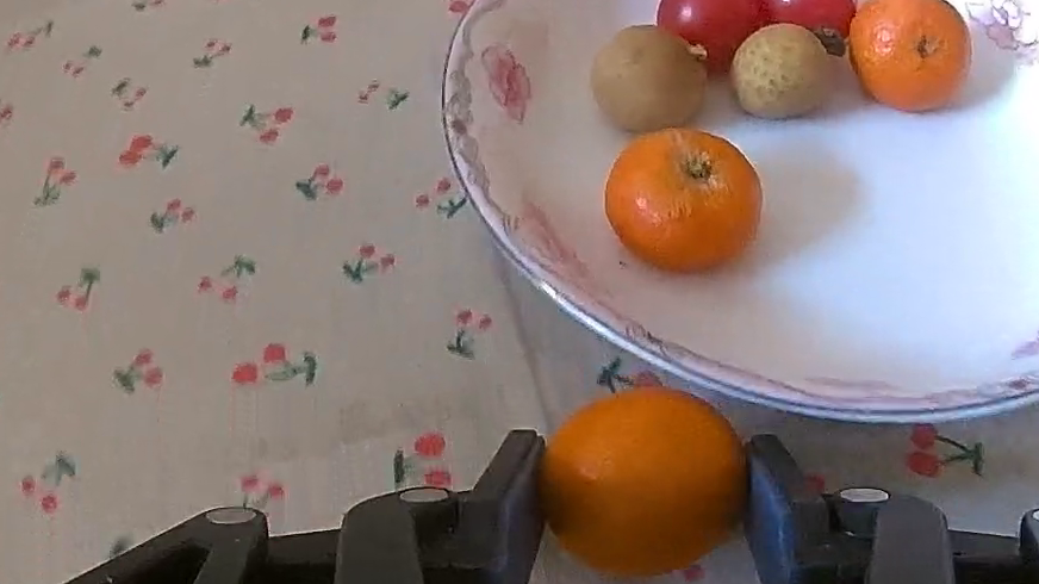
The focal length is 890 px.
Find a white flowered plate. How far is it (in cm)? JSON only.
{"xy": [966, 259], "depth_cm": 21.1}
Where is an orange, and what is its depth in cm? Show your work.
Pixel: (642, 479)
Edges: (627, 390), (660, 572)
Size in pixels = √((660 − 627)² + (572 − 390)²) = 185 px
Actual size ≈ 3.0 cm
Distance = focal length × actual size ÷ size in pixels = 890 × 3.0 ÷ 185 = 14.4 cm
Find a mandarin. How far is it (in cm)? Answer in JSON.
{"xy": [907, 38], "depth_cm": 22.2}
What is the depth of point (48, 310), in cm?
18.5
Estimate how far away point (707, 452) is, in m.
0.136
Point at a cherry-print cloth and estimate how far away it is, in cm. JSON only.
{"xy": [119, 237], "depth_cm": 20.2}
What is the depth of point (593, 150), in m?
0.220
